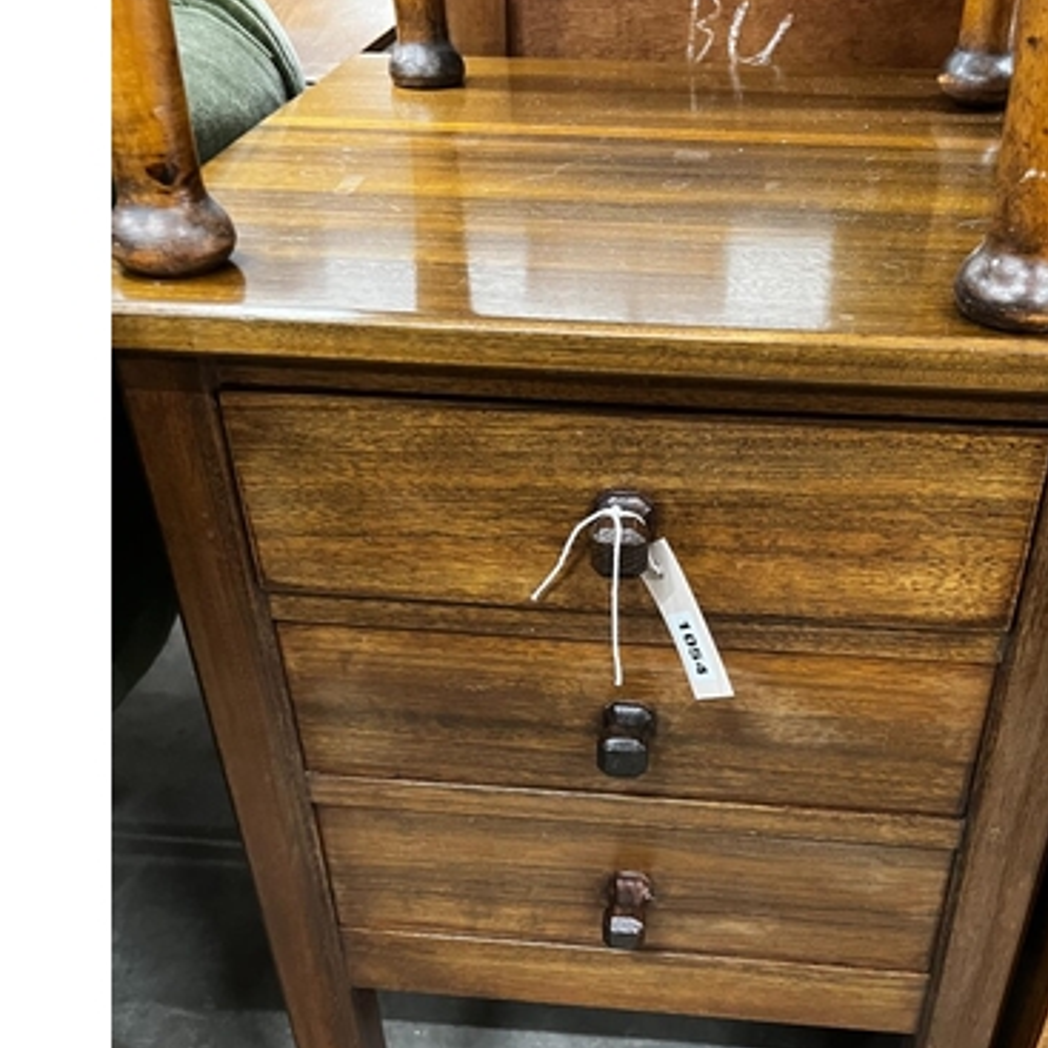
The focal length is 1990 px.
Along the camera's viewing axis, the top drawer at pixel (692, 472) is 36.4 inches out.
Along the camera's viewing axis, the auction lot tag at pixel (686, 623) is 37.7 inches out.
Along the camera's viewing axis, the spot at pixel (900, 915) is 42.9 inches out.
Along the camera's viewing axis, the white string on tag at pixel (615, 586) is 36.6 inches out.
Along the camera's viewing axis, the spot at pixel (304, 820) is 43.0 inches out.
